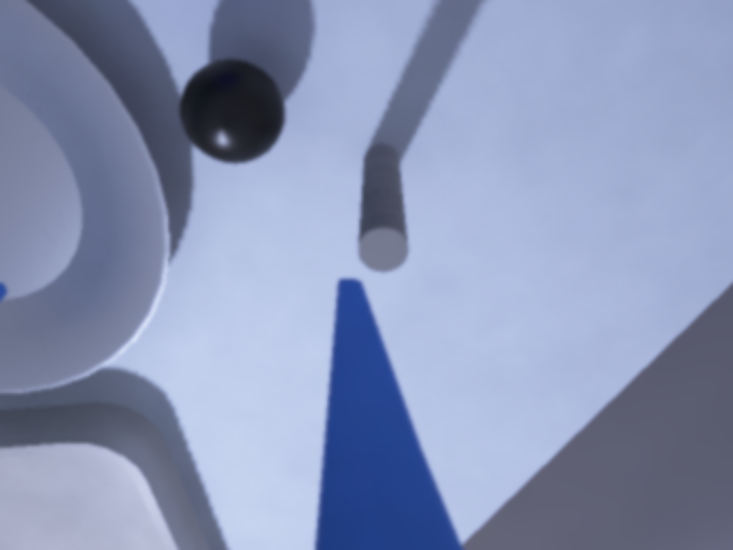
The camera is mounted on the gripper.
fingertip-to-cylinder at <383, 211> lateral offset (metres; positive means left): -0.048
remaining gripper advance to the ball at <232, 111> (metres): 0.114
axial distance tip to the cylinder at <383, 211> (metres): 0.081
